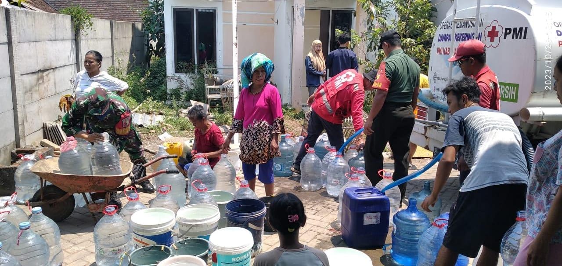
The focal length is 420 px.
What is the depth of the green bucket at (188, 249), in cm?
352.0
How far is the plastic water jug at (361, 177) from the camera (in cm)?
490.2
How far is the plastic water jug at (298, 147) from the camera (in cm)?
686.3
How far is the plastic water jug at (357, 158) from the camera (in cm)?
611.3
